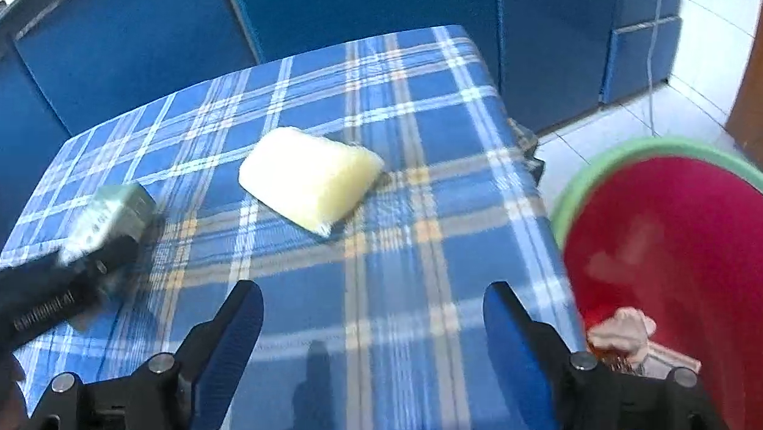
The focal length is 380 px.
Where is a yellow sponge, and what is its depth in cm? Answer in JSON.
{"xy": [314, 178], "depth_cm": 19.3}
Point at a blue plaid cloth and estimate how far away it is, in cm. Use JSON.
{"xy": [381, 90], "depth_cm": 28.1}
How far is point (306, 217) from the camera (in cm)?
19.3
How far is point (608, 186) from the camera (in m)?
0.22
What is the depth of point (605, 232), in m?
0.25
